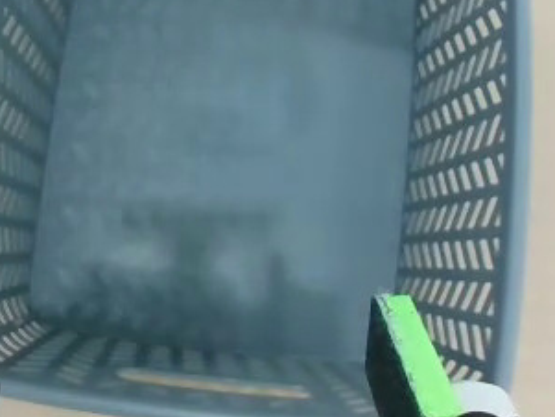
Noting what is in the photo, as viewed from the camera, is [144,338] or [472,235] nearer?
[472,235]

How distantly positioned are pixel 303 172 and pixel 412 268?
0.079m

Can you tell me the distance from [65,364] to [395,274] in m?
0.190

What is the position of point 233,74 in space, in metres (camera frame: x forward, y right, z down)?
(0.367, -0.024, -0.074)

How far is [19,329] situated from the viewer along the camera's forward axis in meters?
0.308

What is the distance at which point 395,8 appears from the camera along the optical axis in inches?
15.18

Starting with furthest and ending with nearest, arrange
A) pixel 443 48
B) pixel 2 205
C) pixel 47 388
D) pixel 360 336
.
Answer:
pixel 360 336, pixel 443 48, pixel 2 205, pixel 47 388

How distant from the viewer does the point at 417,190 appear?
35.9 cm

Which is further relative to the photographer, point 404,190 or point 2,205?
point 404,190

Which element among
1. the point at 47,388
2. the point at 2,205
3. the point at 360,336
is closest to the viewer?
the point at 47,388

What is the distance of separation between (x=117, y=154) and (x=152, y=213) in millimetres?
37

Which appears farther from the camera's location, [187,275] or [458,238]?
[187,275]

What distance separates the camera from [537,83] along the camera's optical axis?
402mm

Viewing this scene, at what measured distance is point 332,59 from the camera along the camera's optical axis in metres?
0.377

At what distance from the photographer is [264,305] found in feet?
1.184

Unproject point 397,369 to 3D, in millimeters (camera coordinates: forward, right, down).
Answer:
(118, 22, 29)

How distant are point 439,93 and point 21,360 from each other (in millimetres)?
241

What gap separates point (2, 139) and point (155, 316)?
13.0 cm

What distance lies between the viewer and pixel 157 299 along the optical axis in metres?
0.352

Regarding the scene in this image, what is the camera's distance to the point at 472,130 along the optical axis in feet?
0.985

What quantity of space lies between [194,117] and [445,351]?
0.180 meters

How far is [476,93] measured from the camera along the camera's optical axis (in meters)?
0.299

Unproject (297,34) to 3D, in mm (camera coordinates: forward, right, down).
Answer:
(375, 13, -99)
